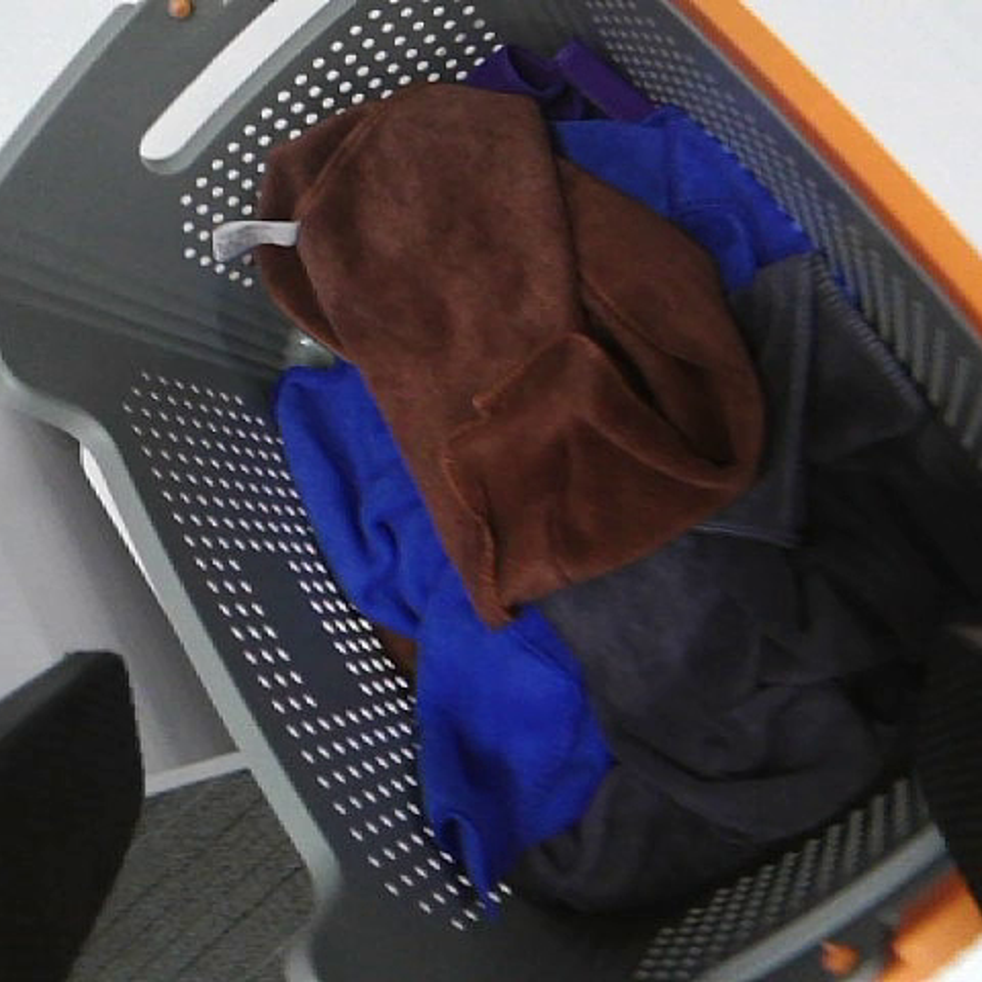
To centre the blue cloth @ (661, 158), which direction would be productive to pan, right or left? right
If this image were displayed normally, would the part of the grey basket @ (136, 342) show up on the right or left half? left
If the grey basket @ (136, 342) were pushed to the right in the image, would it end up nearer the photo's centre? yes
